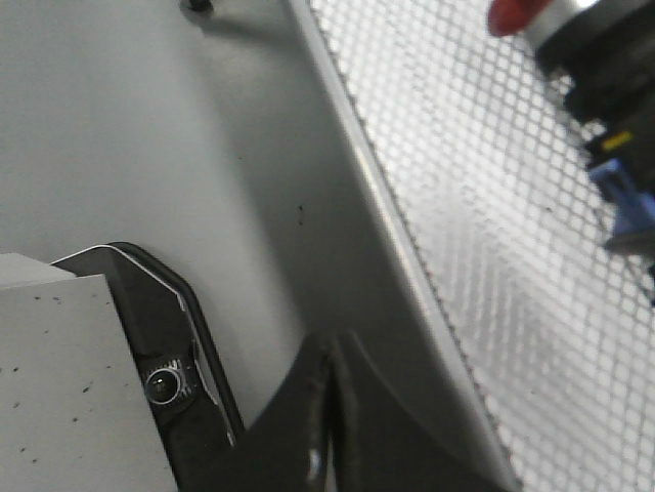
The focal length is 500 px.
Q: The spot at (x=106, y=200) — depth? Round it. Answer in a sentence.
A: It's 101 cm away.
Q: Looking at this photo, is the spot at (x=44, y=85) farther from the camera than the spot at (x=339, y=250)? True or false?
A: True
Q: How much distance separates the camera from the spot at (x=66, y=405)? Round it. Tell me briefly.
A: Maybe 64 cm.
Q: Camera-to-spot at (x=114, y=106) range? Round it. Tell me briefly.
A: Looks like 105 cm.
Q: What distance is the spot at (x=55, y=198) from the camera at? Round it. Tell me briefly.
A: Close to 101 cm.
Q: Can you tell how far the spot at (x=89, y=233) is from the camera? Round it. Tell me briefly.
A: Roughly 99 cm from the viewpoint.
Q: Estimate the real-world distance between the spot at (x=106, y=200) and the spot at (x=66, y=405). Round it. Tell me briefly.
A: Somewhere around 47 cm.
